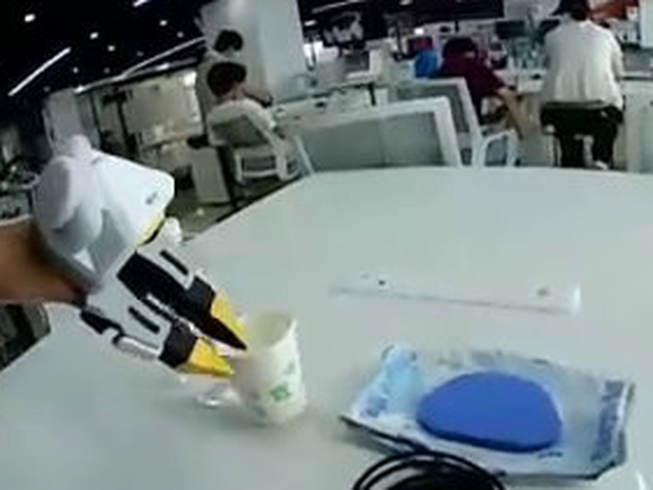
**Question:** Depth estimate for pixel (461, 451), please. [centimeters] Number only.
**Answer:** 32.4

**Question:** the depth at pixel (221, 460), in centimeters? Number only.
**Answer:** 38.0

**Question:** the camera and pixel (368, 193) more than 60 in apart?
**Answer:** no

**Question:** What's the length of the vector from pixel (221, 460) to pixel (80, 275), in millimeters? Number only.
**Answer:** 207

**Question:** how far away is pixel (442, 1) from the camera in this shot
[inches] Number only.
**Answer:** 120.0

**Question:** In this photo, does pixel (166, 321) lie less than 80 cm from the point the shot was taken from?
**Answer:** yes

